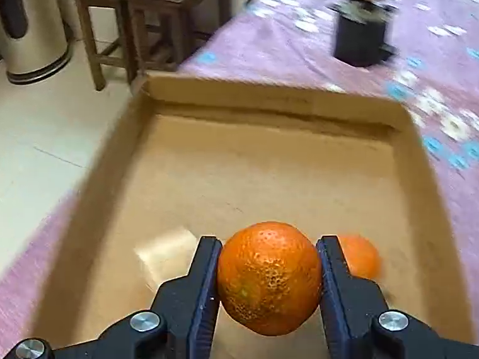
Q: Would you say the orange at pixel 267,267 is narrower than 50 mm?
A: Yes.
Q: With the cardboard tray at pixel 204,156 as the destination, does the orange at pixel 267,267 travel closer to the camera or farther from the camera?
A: Farther.
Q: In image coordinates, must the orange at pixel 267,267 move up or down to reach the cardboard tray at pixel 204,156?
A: Up.
